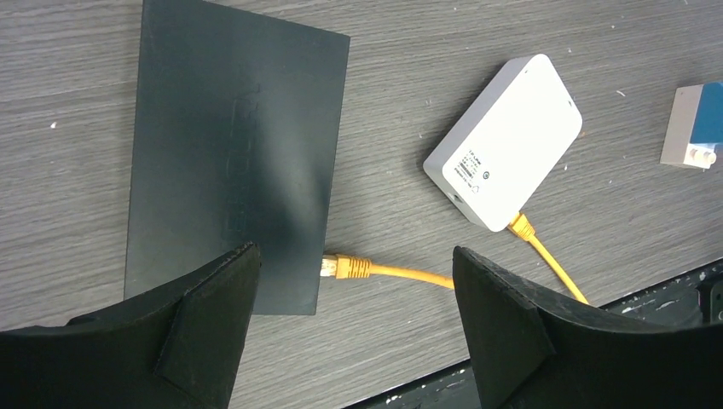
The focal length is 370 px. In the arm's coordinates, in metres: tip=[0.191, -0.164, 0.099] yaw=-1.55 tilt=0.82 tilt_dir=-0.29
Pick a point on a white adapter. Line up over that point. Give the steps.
White adapter: at (490, 162)
Going straight down, the gripper lands at: (322, 227)
Gap right in the image ≈ 0.107 m
Gap up in the image ≈ 0.037 m
Image right, in the arm's axes = (cos(yaw), sin(yaw)) = (cos(-1.55), sin(-1.55)) = (0.021, -1.000)
Image up, in the arm's axes = (-sin(yaw), cos(yaw)) = (1.000, 0.021)
Move = gap right × image right + gap up × image up = 0.107 × (0.021, -1.000) + 0.037 × (1.000, 0.021) = (0.039, -0.106) m
Goal = tip + move = (0.191, -0.164) + (0.039, -0.106) = (0.230, -0.270) m
Distance to move = √(0.039² + (-0.106)²) = 0.113 m
Lined up to begin with (within 0.02 m)? 0.113 ≥ 0.02, so no
